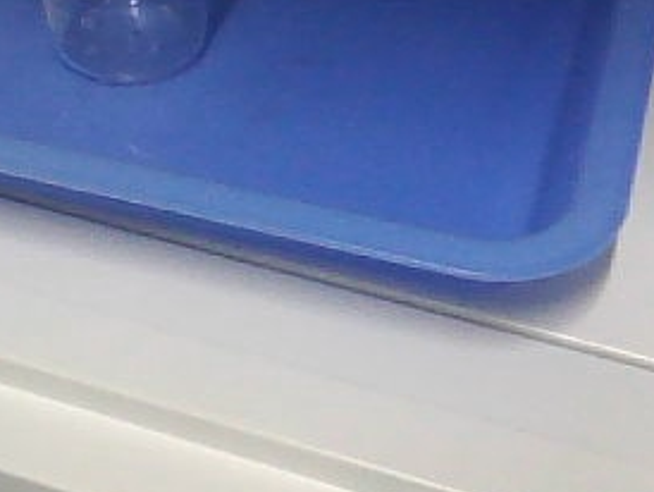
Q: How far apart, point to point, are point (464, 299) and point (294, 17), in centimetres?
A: Somewhere around 14.5 cm.
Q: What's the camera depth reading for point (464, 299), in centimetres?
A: Close to 32.6 cm.
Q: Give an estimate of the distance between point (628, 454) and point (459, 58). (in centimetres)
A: 16.4 cm or so.
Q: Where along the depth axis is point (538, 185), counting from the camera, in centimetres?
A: 36.1 cm, roughly.
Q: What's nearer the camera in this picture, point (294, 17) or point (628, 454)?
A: Point (628, 454), I think.
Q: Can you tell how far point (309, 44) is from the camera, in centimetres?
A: Point (309, 44) sits about 41.1 cm away.
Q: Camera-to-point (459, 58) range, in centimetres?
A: 40.9 cm.
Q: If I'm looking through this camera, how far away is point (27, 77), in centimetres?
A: 39.1 cm, roughly.
